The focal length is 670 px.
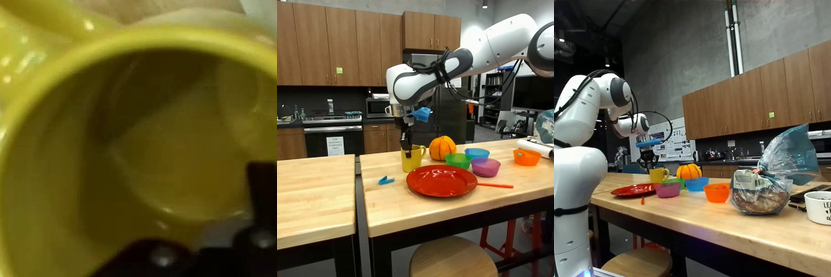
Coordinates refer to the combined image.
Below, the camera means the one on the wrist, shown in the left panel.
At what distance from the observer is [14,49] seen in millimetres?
159

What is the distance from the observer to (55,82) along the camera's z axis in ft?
0.474

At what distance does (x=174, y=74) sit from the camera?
0.718 feet

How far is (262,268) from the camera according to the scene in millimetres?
113

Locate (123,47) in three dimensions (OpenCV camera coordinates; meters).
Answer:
(-0.003, -0.018, 0.139)

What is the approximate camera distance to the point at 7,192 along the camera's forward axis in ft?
0.519

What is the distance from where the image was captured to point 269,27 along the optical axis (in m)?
0.234

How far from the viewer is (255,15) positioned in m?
0.234

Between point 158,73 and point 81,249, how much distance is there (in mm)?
64

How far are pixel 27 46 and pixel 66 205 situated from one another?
0.051m

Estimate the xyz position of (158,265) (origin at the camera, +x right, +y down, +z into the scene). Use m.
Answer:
(0.004, 0.022, 0.116)

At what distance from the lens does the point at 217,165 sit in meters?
0.222

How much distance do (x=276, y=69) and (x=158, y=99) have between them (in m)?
0.089

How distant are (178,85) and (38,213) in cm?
6.9

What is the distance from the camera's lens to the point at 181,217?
222 millimetres

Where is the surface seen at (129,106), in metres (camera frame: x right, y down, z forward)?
(-0.003, -0.010, 0.219)
